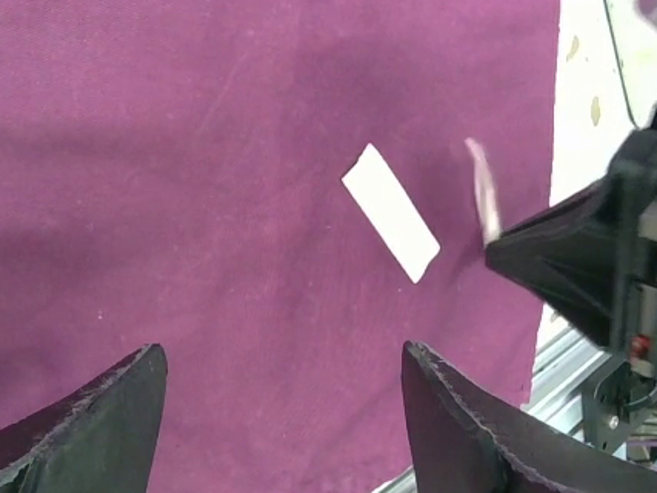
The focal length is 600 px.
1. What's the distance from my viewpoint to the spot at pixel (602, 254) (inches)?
9.5 in
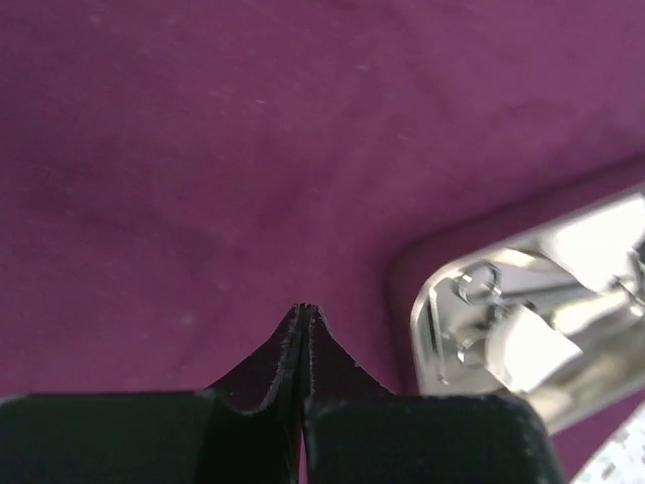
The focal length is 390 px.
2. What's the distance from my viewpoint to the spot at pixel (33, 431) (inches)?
1.2 in
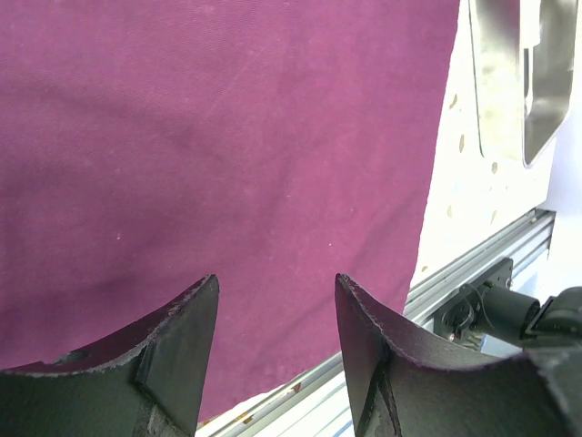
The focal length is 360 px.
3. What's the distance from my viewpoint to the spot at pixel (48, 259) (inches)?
5.7 in
